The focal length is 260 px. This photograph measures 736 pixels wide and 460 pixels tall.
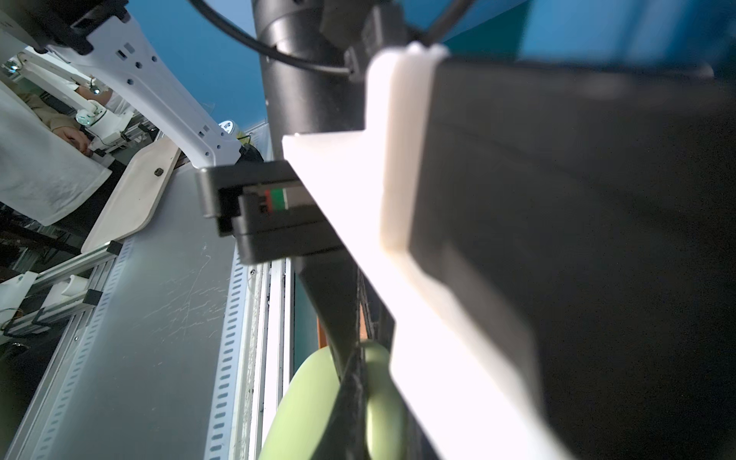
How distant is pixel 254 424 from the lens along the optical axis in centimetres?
34.5

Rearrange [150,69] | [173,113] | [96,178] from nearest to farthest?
[150,69]
[173,113]
[96,178]

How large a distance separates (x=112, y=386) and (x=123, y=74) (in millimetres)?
517

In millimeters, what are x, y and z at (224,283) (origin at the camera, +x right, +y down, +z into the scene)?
(-274, 122, 488)

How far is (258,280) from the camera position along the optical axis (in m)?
0.464

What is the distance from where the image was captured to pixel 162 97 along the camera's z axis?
29.0cm

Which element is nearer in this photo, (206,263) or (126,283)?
(206,263)

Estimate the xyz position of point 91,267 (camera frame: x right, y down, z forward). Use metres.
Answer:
(-0.741, 0.133, 0.686)

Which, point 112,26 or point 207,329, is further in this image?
point 207,329

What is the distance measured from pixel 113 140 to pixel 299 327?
4.667 feet

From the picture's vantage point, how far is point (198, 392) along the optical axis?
1.303 ft

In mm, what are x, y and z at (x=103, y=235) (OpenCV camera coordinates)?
(-763, 58, 739)

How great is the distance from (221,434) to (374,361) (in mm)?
417

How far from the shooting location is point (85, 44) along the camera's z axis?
0.222m

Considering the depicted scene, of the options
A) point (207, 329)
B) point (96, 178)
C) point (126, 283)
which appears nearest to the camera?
point (207, 329)

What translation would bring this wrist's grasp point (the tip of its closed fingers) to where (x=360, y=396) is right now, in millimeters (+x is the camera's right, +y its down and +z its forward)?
(-3, -6, -28)

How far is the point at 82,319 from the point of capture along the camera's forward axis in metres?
0.592

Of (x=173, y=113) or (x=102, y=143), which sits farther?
(x=102, y=143)

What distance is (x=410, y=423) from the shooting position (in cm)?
6.2

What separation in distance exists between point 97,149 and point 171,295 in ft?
3.945

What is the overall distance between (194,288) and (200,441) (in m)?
0.247

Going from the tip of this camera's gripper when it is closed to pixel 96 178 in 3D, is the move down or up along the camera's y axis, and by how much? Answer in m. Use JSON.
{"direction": "up", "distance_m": 0.203}

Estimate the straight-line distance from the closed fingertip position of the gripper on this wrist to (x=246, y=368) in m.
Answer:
0.383

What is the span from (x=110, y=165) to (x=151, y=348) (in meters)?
1.195

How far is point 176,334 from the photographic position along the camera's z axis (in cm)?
47.0

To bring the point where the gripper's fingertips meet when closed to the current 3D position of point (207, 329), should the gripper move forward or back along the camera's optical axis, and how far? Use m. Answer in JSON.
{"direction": "forward", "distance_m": 0.355}

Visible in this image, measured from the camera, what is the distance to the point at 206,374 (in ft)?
1.336
